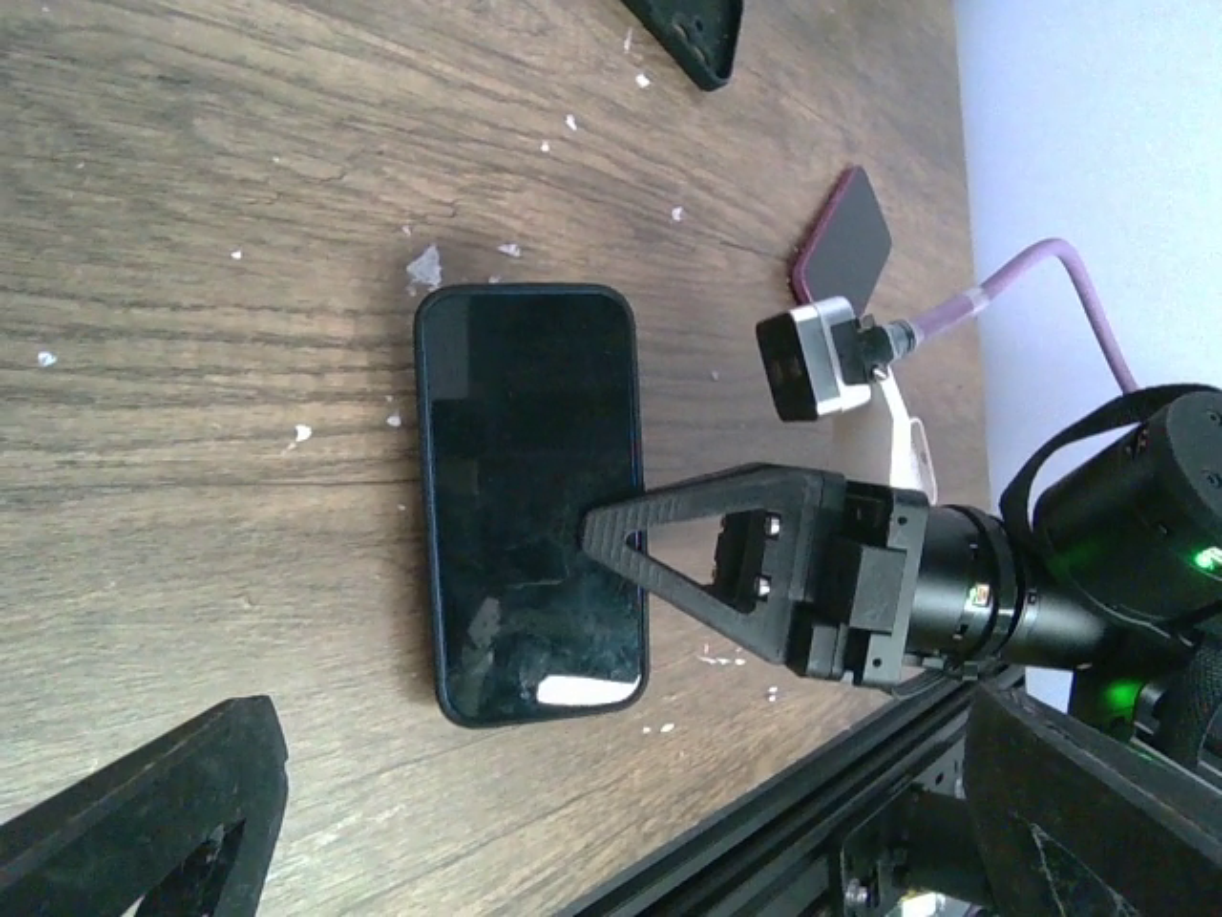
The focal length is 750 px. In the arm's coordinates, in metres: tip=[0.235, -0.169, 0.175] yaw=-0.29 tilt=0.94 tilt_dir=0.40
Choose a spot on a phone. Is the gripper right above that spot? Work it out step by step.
Phone: at (527, 396)
Spot straight below the gripper: (196, 634)
Offset right in the picture ≈ 0.093 m
Offset up in the picture ≈ 0.077 m
Picture right, in the arm's axes = (cos(yaw), sin(yaw)) = (cos(-0.29), sin(-0.29)) = (0.958, -0.286)
Picture up, in the arm's axes = (-sin(yaw), cos(yaw)) = (0.286, 0.958)
Move = offset right × picture right + offset up × picture up = 0.093 × (0.958, -0.286) + 0.077 × (0.286, 0.958) = (0.111, 0.047) m
Target = tip + move = (0.235, -0.169) + (0.111, 0.047) = (0.346, -0.122) m
Length of the move = √(0.111² + 0.047²) = 0.121 m
Lined up (within 0.02 m)? 0.121 ≥ 0.02, so no
